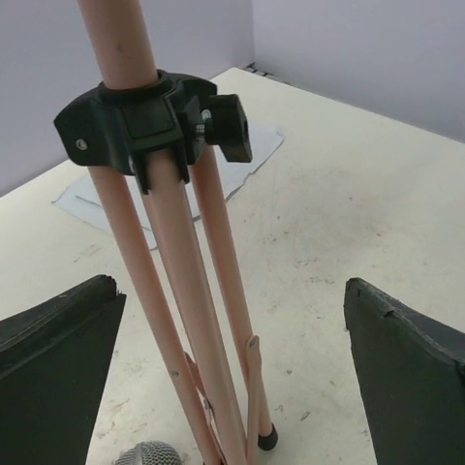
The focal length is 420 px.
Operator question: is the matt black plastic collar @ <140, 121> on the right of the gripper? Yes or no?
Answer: no
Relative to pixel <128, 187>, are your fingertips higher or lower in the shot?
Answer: lower
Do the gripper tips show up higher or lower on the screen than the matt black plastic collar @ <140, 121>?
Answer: lower
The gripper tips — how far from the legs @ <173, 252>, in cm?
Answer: roughly 3.3 centimeters
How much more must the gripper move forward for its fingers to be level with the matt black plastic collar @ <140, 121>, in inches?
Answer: roughly 1.5 inches
